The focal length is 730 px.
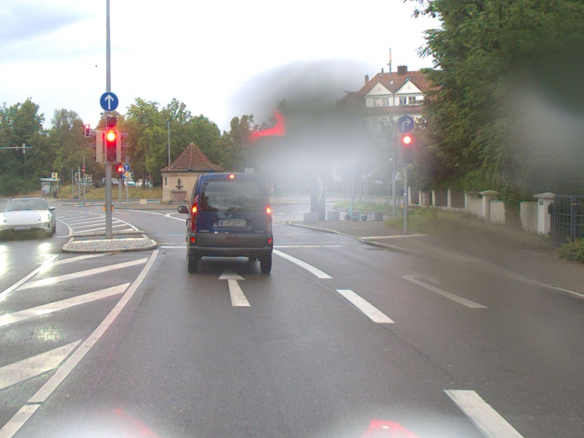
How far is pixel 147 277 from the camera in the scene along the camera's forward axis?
12894mm

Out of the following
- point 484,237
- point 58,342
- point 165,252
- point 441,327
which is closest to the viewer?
point 58,342

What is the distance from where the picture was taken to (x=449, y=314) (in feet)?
31.5

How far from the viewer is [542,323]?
902cm

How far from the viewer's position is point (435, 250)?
18332mm

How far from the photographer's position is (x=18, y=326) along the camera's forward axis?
838 cm

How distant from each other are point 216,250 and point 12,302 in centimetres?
403

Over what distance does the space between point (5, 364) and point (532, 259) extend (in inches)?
477

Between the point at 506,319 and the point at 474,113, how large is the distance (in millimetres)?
14891

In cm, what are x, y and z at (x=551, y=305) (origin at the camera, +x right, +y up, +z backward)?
(365, -116, -1062)

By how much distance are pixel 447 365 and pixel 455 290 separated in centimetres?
543

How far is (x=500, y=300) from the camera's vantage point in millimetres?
10951

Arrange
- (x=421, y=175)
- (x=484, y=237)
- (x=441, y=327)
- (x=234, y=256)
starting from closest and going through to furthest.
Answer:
(x=441, y=327) → (x=234, y=256) → (x=484, y=237) → (x=421, y=175)

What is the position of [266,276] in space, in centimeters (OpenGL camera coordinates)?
(-48, -100, -1335)

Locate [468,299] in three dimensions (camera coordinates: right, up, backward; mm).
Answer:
(2583, -1134, -11002)

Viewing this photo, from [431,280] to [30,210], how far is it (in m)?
17.5

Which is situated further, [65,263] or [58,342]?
[65,263]

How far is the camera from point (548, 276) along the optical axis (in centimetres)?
1303

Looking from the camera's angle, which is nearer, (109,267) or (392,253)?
(109,267)

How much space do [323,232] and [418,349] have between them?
1968 centimetres

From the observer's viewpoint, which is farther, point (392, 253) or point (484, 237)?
point (484, 237)

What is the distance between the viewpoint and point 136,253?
1787 centimetres

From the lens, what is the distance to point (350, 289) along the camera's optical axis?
11826mm
